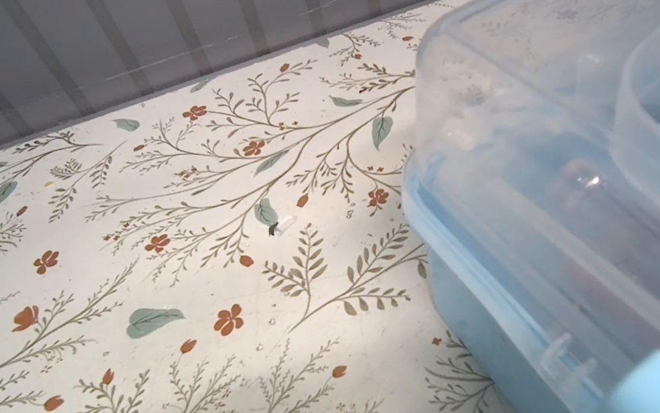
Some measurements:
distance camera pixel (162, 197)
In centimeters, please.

32.3 cm

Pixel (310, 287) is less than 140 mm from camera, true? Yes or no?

no

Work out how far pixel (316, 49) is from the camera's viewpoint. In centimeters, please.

40.5 cm

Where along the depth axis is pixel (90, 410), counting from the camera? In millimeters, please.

226 mm

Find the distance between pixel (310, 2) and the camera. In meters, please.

0.445 m

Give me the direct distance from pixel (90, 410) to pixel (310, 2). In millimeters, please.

358 mm

